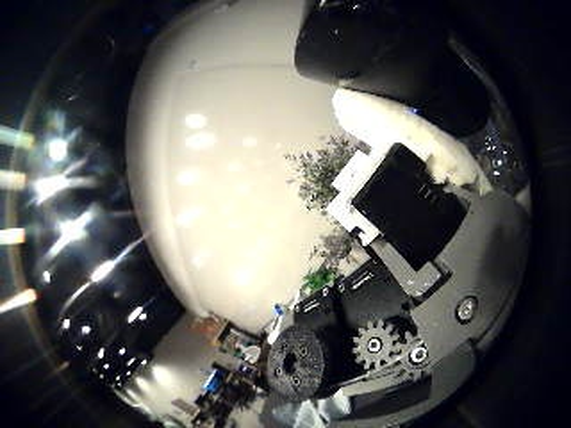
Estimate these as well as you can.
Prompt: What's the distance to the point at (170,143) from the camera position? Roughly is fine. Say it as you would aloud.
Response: Seventy-six centimetres

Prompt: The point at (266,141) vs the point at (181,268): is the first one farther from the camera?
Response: Nope

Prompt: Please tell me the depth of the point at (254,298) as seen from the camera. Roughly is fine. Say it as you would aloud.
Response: One hundred eight centimetres

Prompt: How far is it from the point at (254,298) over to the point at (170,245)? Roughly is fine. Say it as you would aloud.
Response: One hundred thirty centimetres

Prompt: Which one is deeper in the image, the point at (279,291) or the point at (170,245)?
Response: The point at (170,245)

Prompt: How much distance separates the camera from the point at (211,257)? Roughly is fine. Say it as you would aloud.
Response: One hundred four centimetres

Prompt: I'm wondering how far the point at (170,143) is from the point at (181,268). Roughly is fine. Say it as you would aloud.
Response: One hundred sixty-six centimetres

